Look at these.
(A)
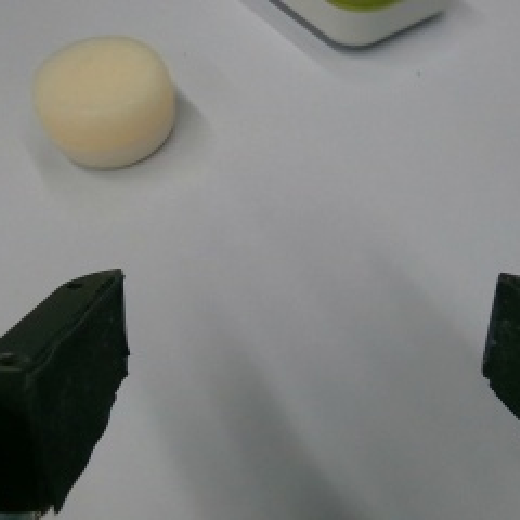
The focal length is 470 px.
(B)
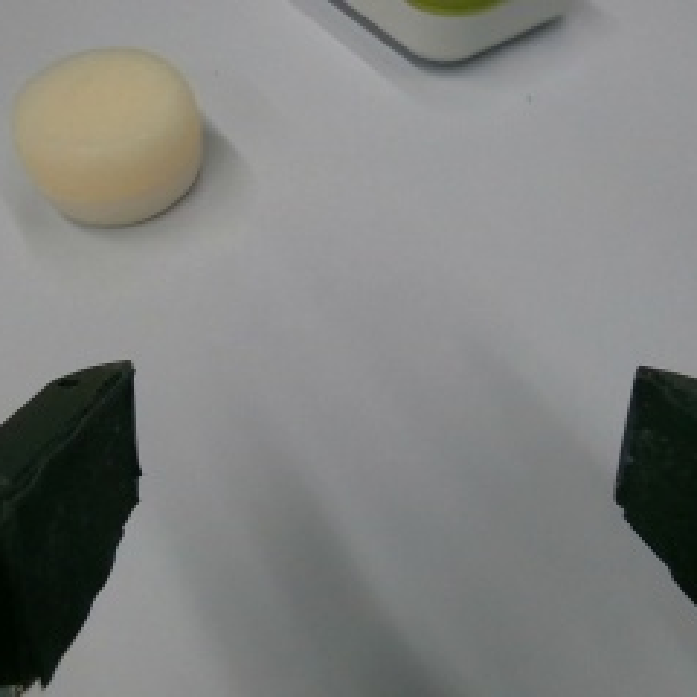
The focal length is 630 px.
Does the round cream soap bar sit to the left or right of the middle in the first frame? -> left
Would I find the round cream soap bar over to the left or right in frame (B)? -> left
